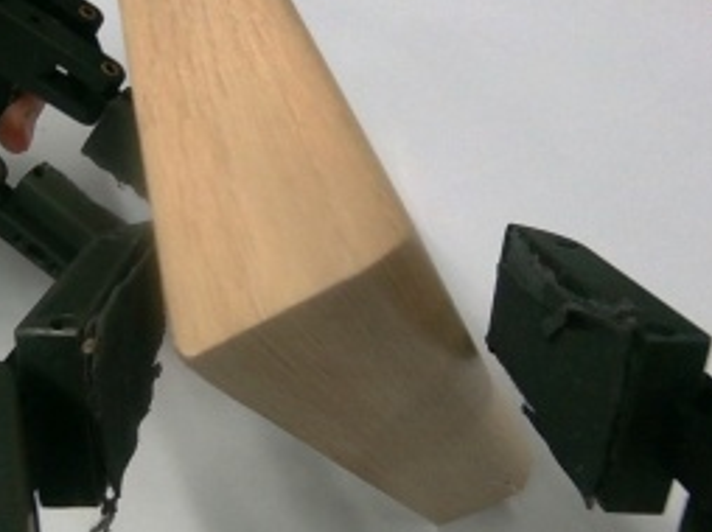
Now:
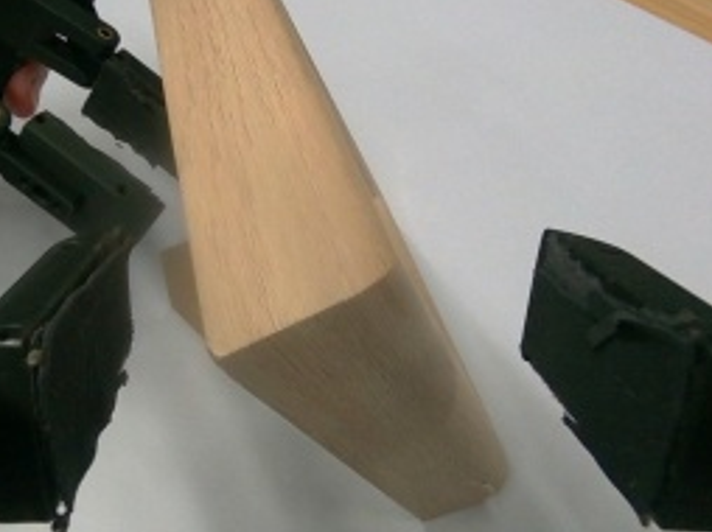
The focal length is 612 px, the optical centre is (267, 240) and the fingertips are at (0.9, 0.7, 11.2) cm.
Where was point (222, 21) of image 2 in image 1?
out of view
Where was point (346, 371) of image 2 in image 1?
[350, 366]
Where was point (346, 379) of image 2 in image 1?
[353, 377]
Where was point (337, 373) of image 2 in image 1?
[340, 370]
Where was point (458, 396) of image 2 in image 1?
[479, 390]
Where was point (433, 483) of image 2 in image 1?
[447, 485]
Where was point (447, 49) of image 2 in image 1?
[447, 18]
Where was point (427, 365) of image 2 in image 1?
[448, 356]
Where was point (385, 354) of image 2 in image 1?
[400, 344]
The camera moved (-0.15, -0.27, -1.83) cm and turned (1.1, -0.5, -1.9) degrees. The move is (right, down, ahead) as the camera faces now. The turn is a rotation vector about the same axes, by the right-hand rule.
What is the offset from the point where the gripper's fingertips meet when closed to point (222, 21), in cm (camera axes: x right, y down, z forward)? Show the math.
Match in image 1: out of view, so can't triangulate
Depth: about 13.2 cm
Right of the camera = (x - centre x) * depth / focal length = (222 - 267) * 13.2 / 612 = -1.0 cm
Down from the camera = (y - centre y) * depth / focal length = (21 - 240) * 13.2 / 612 = -4.7 cm
Offset = (right, down, depth) - fingertips = (-1.0, -4.7, 13.2) - (0.9, 0.7, 11.2) = (-1.9, -5.4, 2.0) cm
Would closing now pinch that exact spot? no
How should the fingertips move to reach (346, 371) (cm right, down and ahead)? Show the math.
Match in image 1: (350, 366)
Lens distortion: small
Without the rotation = (350, 366) rotated by (-1.1, 0.5, 1.9) degrees = (351, 381)
Disparity in y = 381 - 371 = 10 px
Pixels from centre = 381 - 240 = 141 px
Depth = (focal length * move down - pixels from centre * move ahead) / disparity = (612 * (-0.27) - 141 * (-1.83)) / 10 = (-165.24 - (-258.03)) / 10 = 92.79 / 10 = 9.3 cm
Right of the camera = (x - centre x) * depth / focal length = (346 - 267) * 9.3 / 612 = 1.2 cm
Down from the camera = (y - centre y) * depth / focal length = (371 - 240) * 9.3 / 612 = 2.0 cm
Offset = (right, down, depth) - fingertips = (1.2, 2.0, 9.3) - (0.9, 0.7, 11.2) = (0.3, 1.3, -1.9) cm
Would closing now pinch that exact spot? yes
